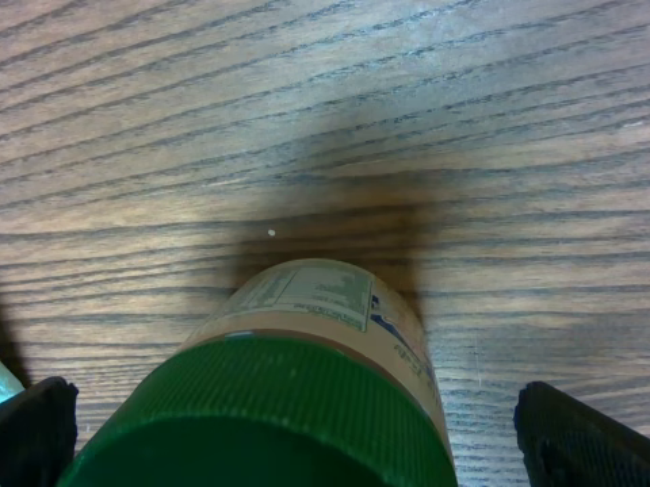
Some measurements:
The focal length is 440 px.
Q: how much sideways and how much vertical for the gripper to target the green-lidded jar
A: Left: 0.1 inches, up: 1.1 inches
